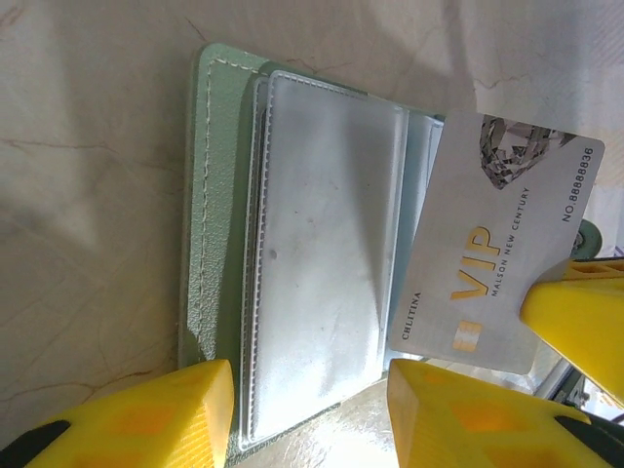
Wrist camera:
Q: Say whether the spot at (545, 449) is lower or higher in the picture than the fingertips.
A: lower
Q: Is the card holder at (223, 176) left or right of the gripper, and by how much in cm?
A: left 2.0
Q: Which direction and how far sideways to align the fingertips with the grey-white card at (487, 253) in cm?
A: right 6.2
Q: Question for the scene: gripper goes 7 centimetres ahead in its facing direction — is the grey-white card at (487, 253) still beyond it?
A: no
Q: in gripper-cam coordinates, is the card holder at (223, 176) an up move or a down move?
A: up
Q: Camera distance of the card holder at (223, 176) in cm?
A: 8.7
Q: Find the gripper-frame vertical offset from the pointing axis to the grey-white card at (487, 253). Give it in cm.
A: up 0.9
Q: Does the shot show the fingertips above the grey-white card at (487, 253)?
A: no
